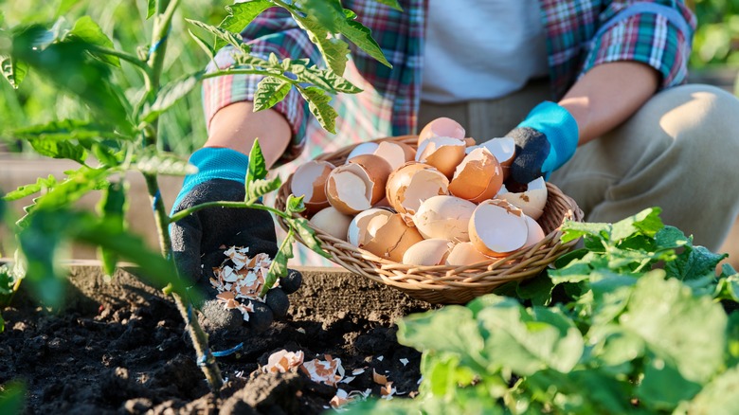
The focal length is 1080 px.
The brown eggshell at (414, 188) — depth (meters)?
1.048 meters
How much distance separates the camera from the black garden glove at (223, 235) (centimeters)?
102.5 centimeters
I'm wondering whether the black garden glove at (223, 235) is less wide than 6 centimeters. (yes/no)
No
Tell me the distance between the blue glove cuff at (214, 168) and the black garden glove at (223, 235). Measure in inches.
3.1 inches
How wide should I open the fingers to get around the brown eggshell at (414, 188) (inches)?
1.6 inches
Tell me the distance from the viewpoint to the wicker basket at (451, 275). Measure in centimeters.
94.2 centimeters
